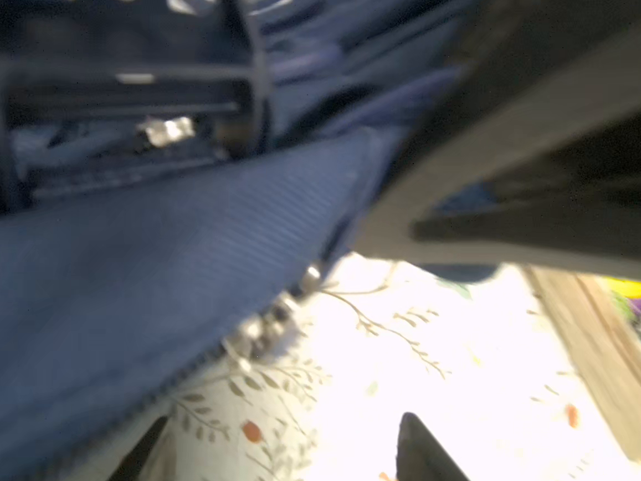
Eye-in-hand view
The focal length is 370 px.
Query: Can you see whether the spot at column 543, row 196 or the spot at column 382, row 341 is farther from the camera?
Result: In terms of distance to the camera, between the spot at column 543, row 196 and the spot at column 382, row 341 the larger belongs to the spot at column 382, row 341.
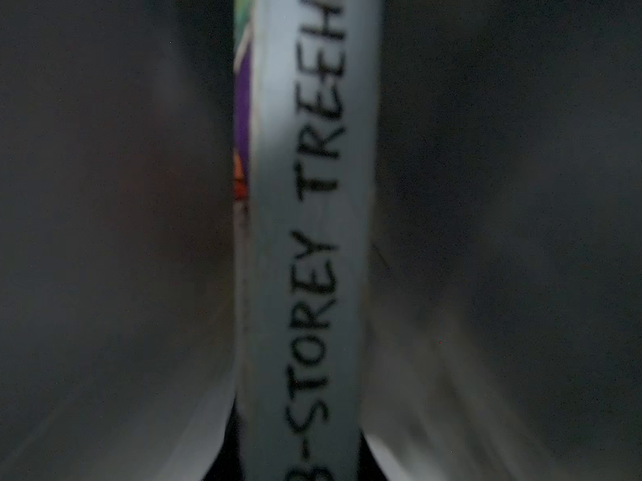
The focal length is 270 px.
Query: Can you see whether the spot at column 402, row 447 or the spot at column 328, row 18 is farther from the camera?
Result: In terms of distance to the camera, between the spot at column 402, row 447 and the spot at column 328, row 18 the larger belongs to the spot at column 402, row 447.
